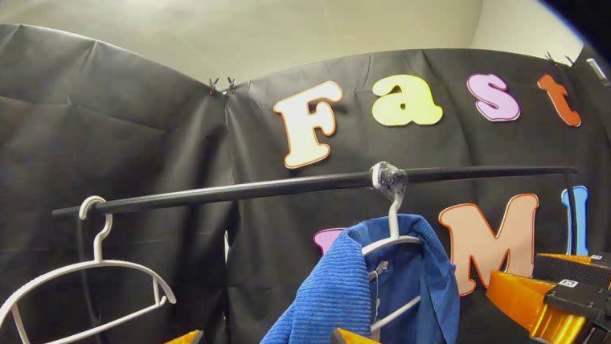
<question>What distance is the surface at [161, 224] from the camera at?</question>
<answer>The surface at [161, 224] sits about 616 millimeters away.</answer>
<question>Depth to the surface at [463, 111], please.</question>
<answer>I'd say 675 millimeters.</answer>
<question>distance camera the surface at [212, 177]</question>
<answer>The surface at [212, 177] sits about 896 millimeters away.</answer>
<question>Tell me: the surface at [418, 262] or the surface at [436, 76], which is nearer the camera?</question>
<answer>The surface at [418, 262] sits closer.</answer>
